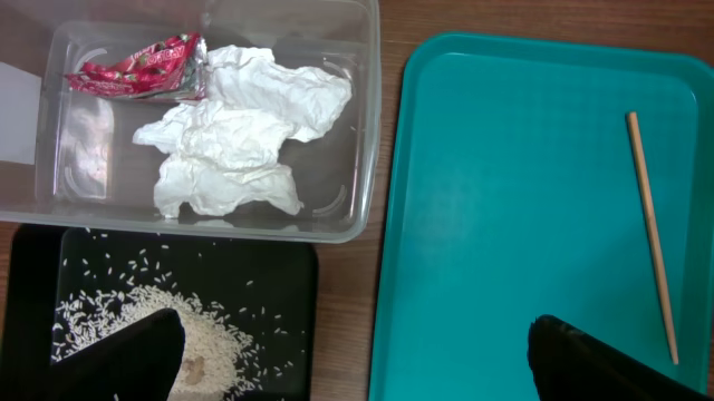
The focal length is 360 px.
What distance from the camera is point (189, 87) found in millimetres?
321

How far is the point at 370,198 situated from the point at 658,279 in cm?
28.8

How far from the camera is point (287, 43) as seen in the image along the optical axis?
1.138 ft

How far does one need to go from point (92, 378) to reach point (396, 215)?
0.29 metres

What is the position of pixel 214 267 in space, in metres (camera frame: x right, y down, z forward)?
(-0.138, 0.064, 0.347)

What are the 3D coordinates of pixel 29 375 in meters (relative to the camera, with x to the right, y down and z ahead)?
(-0.305, 0.162, 0.334)

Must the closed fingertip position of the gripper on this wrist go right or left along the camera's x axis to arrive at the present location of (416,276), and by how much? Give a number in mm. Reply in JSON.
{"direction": "right", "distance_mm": 57}

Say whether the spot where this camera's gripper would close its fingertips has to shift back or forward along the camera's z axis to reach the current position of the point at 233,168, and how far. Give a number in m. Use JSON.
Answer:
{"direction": "forward", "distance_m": 0.214}

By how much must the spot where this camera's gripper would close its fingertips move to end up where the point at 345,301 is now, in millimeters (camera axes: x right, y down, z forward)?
(-12, 62, 254)

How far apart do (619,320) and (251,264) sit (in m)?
0.36

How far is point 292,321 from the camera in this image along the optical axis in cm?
34.6

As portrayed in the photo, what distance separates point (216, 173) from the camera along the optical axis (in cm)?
32.1

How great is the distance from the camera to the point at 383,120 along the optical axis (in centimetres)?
35.2

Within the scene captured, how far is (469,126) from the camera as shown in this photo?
352 millimetres

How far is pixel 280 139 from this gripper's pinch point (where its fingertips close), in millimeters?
240

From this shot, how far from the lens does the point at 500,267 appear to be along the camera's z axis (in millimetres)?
348

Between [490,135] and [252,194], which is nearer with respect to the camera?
[252,194]

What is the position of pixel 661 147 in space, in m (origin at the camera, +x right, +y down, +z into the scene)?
(0.295, -0.053, 0.349)

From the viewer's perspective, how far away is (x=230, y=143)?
1.004 ft

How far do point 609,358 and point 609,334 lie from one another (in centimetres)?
35.0

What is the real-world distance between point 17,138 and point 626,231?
22.04 inches

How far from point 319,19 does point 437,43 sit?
115mm

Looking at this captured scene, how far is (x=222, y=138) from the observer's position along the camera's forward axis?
0.31 m
